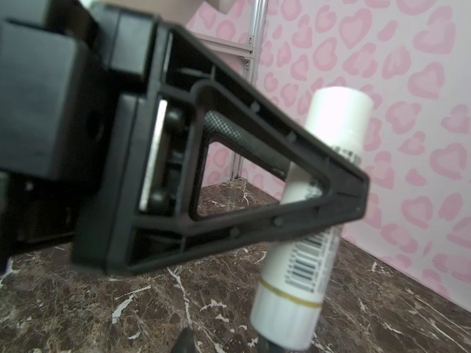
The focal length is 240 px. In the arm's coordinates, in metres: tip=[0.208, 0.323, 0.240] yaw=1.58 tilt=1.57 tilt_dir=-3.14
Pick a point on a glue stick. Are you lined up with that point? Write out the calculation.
Glue stick: at (312, 260)
Spot straight below the gripper: (223, 323)
Offset right in the picture: about 0.028 m
Offset up in the picture: about 0.002 m
Picture right, in the arm's axes = (cos(yaw), sin(yaw)) = (cos(1.58), sin(1.58)) = (-0.009, 1.000)
Picture up, in the arm's axes = (-sin(yaw), cos(yaw)) = (-1.000, -0.009)
Move = offset right * picture right + offset up * picture up = 0.028 * (-0.009, 1.000) + 0.002 * (-1.000, -0.009) = (-0.002, 0.028) m
New position = tip + move = (0.208, 0.323) + (-0.002, 0.028) = (0.206, 0.351) m
Length of the move = sqrt((-0.002)^2 + 0.028^2) = 0.028 m
Lined up (within 0.02 m)? 0.028 >= 0.02, so no
